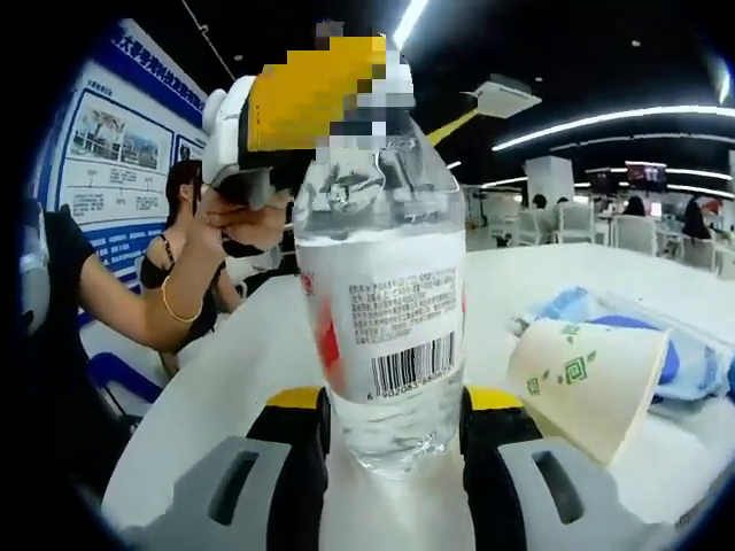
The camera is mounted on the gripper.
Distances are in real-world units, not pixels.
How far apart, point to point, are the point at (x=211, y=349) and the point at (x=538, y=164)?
Close to 530.3 cm.
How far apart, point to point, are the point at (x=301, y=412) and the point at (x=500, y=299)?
Close to 31.0 cm.
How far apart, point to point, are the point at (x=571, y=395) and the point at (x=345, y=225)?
Close to 11.2 cm.
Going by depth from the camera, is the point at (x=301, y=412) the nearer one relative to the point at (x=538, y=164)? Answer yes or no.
Yes.
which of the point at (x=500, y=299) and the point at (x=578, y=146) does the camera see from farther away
I'd go with the point at (x=578, y=146).
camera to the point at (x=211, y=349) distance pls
About 22.0 cm from the camera.
